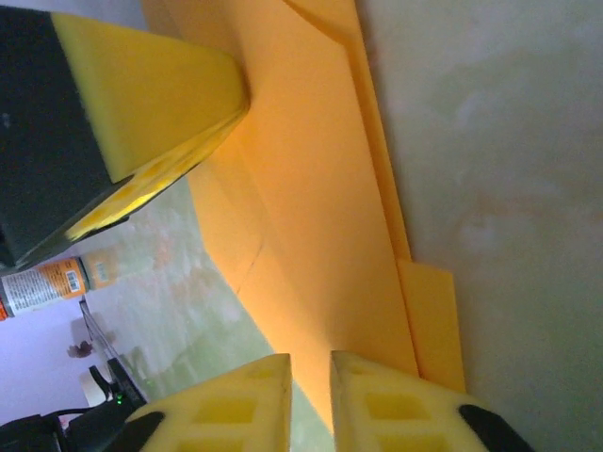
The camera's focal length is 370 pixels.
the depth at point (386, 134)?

approx. 7.0 cm

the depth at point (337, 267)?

approx. 8.9 cm

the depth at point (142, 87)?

approx. 7.9 cm

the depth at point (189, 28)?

approx. 11.3 cm

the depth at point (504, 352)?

approx. 6.3 cm

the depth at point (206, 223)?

approx. 14.2 cm

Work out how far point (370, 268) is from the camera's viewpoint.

approx. 8.1 cm

